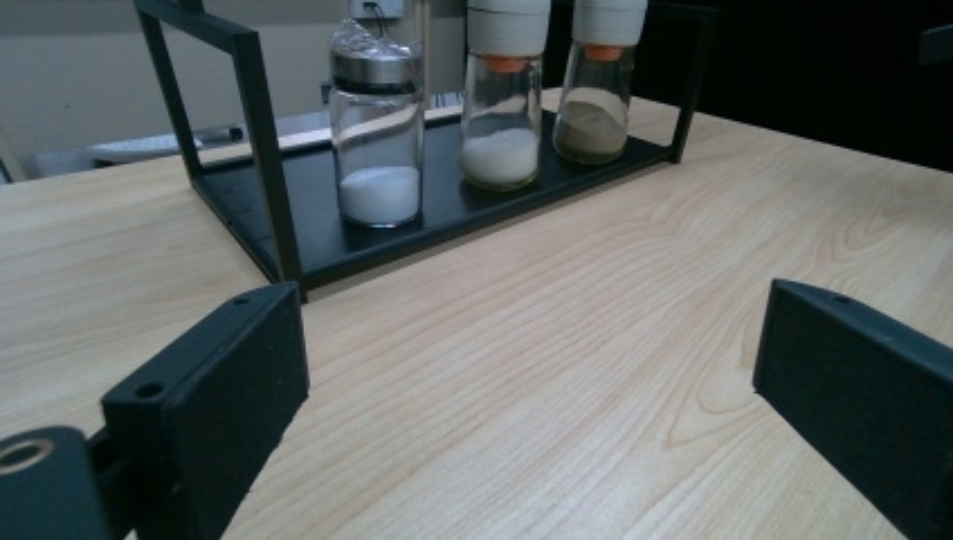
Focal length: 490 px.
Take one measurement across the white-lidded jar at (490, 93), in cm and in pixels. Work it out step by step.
Actual size ≈ 5.5 cm
Opposite edges: (465, 92), (537, 96)
Size in pixels = √((537 - 465)² + (96 - 92)²) = 72 px
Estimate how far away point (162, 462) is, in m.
0.057
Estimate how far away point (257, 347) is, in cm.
7.5
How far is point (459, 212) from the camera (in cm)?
35.8
